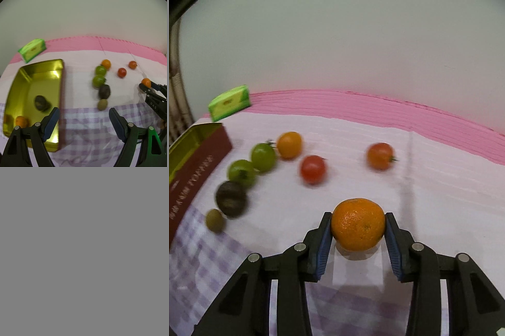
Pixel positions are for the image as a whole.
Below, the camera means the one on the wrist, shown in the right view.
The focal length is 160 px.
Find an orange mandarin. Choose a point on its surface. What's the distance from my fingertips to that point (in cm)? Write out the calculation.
Where the fingertips would meet: pixel (359, 219), depth ~ 12.9 cm
Orange mandarin: pixel (358, 224), depth ~ 9.7 cm
Forward = object depth - fingertip depth = 9.7 - 12.9 = -3.2 cm
Right of the fingertips ~ -0.1 cm
Down from the fingertips ~ -0.6 cm
Distance = sqrt(forward**2 + right**2 + down**2) = sqrt((-3.2)**2 + (-0.1)**2 + (-0.6)**2) = 3.3 cm
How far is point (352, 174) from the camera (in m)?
0.184
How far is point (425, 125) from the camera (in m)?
0.277
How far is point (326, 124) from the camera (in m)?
0.259
